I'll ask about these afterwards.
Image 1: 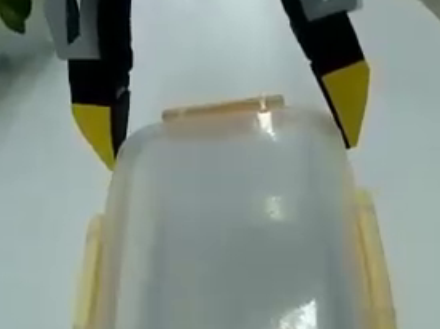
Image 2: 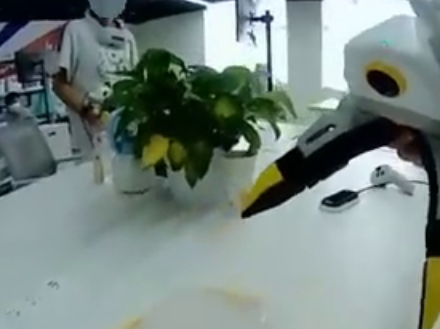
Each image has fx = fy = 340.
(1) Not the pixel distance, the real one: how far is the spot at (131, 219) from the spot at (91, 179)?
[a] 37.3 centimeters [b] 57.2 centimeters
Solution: a
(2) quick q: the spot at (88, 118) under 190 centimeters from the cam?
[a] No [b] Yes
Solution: b
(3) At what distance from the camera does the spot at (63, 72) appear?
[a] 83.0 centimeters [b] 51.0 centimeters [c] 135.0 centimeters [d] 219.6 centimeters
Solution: c
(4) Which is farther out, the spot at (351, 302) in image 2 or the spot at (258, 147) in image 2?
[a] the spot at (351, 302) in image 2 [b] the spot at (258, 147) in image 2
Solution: b
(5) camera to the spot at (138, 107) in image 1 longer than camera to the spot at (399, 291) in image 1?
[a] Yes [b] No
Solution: a
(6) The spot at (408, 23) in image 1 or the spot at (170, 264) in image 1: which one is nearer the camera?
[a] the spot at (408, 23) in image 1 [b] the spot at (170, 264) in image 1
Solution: b
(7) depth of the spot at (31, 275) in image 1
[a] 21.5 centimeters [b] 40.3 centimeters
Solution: a
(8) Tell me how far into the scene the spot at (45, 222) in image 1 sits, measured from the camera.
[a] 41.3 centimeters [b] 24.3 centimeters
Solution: b
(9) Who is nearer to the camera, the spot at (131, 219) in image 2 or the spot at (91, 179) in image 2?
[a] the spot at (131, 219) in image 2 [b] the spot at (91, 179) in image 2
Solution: a
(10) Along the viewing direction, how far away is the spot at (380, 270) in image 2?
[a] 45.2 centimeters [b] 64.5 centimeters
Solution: a
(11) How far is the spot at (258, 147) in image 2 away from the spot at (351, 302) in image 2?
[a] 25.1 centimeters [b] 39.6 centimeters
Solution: b
